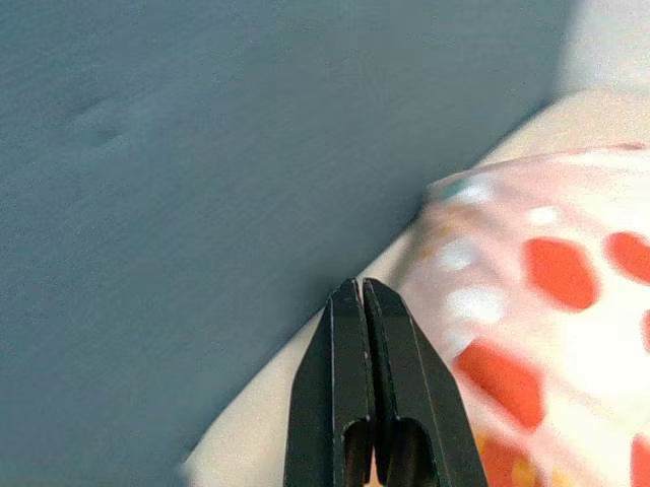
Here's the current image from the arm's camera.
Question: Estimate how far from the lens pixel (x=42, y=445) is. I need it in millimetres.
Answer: 294

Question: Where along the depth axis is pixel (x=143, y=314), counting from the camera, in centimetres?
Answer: 29.3

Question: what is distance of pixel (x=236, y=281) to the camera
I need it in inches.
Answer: 13.3

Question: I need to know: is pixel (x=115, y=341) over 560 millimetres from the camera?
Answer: No

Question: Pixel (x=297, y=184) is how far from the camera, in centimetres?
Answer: 33.5

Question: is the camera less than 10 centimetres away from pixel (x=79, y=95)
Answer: No

